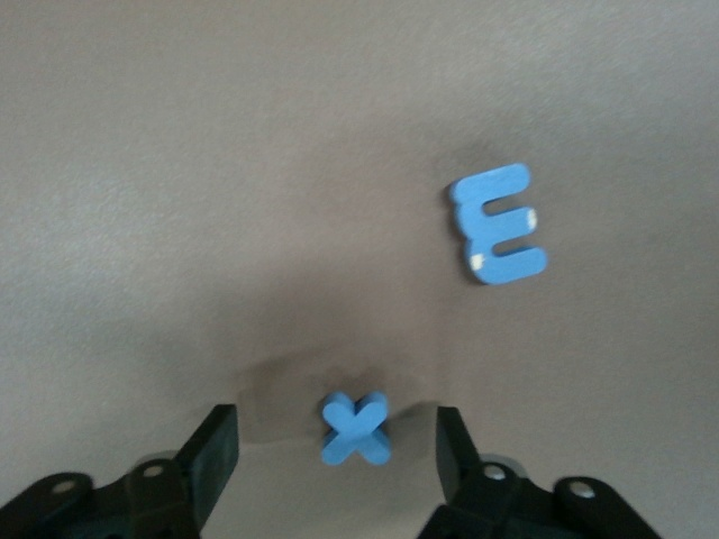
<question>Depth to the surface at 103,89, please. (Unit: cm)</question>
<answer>approximately 13.6cm</answer>
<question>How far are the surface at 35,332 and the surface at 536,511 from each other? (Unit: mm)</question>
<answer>approximately 166mm</answer>
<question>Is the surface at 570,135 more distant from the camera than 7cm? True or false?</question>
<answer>true</answer>
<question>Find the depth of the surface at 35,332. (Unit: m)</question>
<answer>approximately 0.150m</answer>
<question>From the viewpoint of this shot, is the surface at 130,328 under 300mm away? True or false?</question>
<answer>true</answer>
